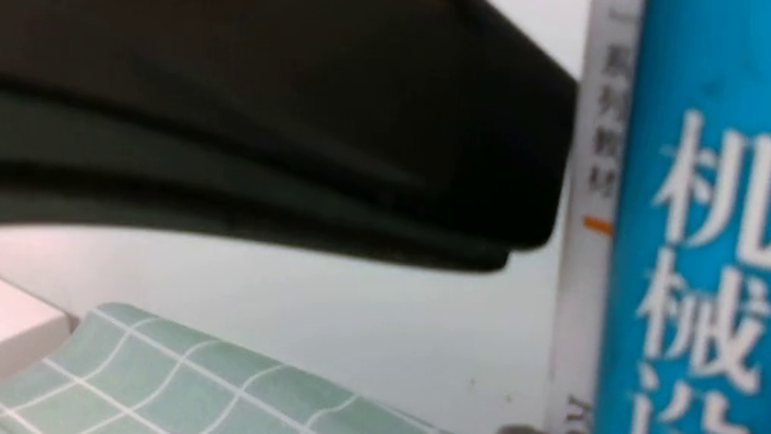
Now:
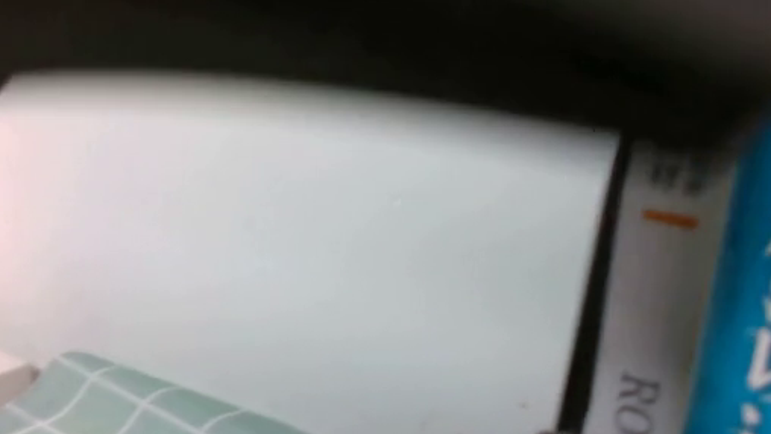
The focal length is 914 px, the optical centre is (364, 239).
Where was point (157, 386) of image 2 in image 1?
[194, 339]
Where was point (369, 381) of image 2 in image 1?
[412, 340]
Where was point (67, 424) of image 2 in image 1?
[105, 380]
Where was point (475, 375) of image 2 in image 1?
[524, 337]
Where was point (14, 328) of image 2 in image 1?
[51, 276]
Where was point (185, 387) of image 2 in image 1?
[224, 341]
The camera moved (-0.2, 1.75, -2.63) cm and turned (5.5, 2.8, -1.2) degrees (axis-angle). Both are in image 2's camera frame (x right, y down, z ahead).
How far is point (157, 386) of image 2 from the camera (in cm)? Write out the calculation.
Match in image 1: (194, 339)
Lens distortion: small
Corrected for the turn = (194, 339) rotated by (-5.5, -2.8, 1.2) degrees = (141, 426)
Parallax in y = 426 - 386 = 40 px
Pixels from centre = 426 - 239 = 187 px
Depth = (focal length × move down - pixels from centre × move ahead) / parallax = (914 × 1.75 - 187 × (-2.63)) / 40 = (1599.5 - (-491.81)) / 40 = 2091.31 / 40 = 52.3 cm
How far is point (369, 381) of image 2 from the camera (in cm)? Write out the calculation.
Match in image 1: (412, 340)
Lens distortion: small
Corrected for the turn = (412, 340) rotated by (-5.5, -2.8, 1.2) degrees = (365, 430)
Parallax in y = 430 - 381 = 49 px
Pixels from centre = 430 - 239 = 191 px
Depth = (focal length × move down - pixels from centre × move ahead) / parallax = (914 × 1.75 - 191 × (-2.63)) / 49 = (1599.5 - (-502.33)) / 49 = 2101.83 / 49 = 42.9 cm
